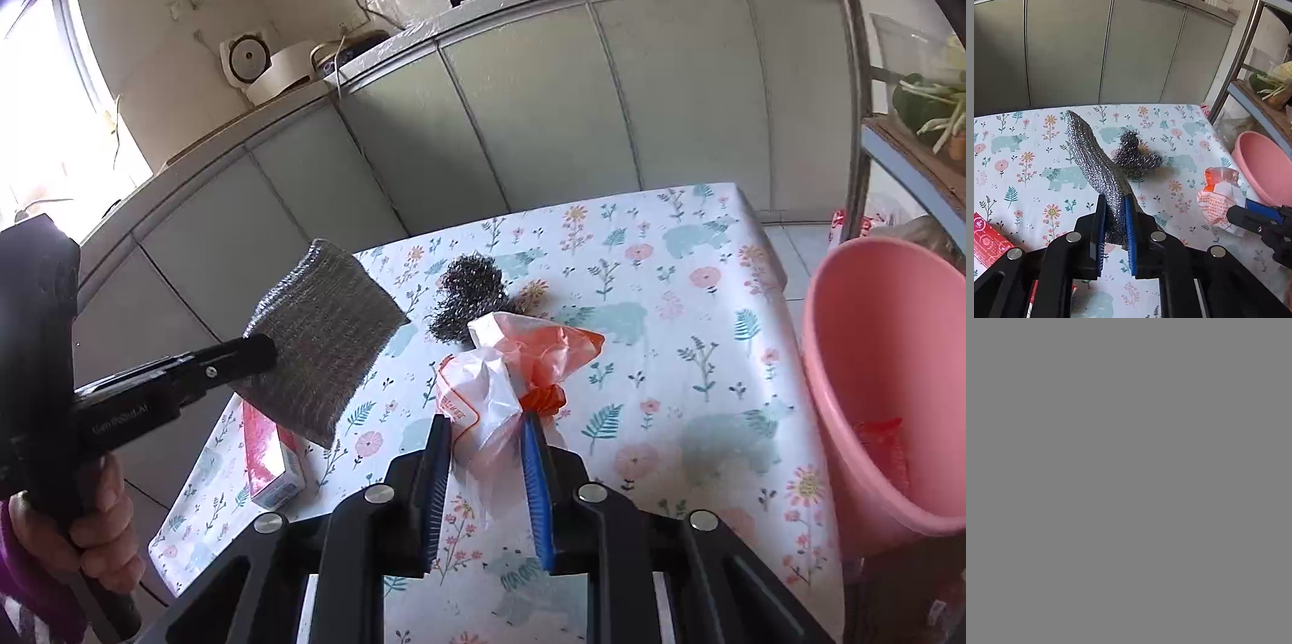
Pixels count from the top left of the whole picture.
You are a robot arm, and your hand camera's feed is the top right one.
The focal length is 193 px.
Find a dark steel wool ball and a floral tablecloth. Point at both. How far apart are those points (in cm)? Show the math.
Dark steel wool ball: pixel (1136, 155), depth ≈ 25.5 cm
Floral tablecloth: pixel (999, 159), depth ≈ 24.9 cm
Difference across the image ≈ 20.1 cm
Depth difference = 25.5 − 24.9 = 0.6 cm
Distance = √(difference across the image² + depth difference²) = √(20.1² + 0.6²) = 20.1 cm
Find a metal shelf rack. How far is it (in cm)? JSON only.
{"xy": [1246, 34], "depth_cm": 45.7}
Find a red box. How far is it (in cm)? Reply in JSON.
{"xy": [985, 240], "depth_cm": 14.9}
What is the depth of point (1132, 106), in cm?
36.6
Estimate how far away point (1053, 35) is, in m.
0.741
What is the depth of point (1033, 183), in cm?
23.5
